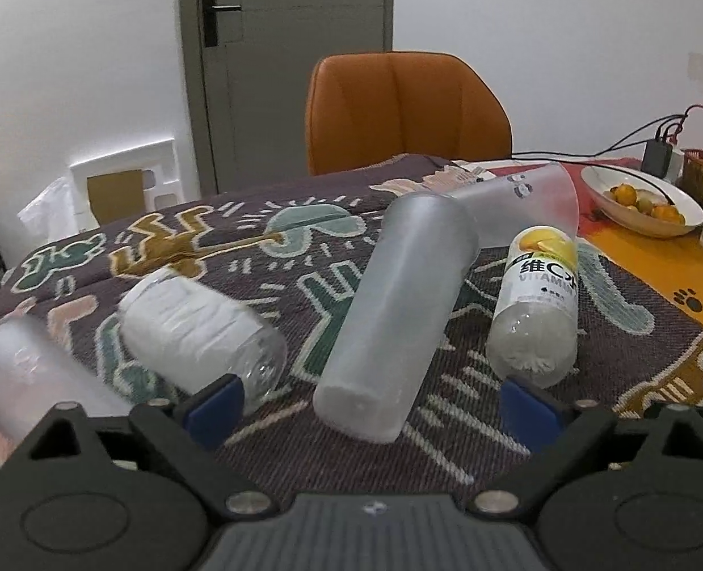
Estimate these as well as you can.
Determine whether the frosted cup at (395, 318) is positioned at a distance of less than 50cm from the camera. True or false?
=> True.
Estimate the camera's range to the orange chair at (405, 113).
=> 83.5cm.
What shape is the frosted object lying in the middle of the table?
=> It is a long cylinder, a little like a tube.
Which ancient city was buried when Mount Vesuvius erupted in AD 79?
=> The Roman city of Pompeii was buried by the eruption.
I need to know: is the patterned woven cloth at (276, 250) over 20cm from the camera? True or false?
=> True.
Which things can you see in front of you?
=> Frosted cups, bottles, a patterned cloth, a chair, a door and a bowl of fruit.
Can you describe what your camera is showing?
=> Your gripper is over a table with a patterned cloth, where frosted cups and bottles are lying on their sides, with an orange chair and a grey door behind.
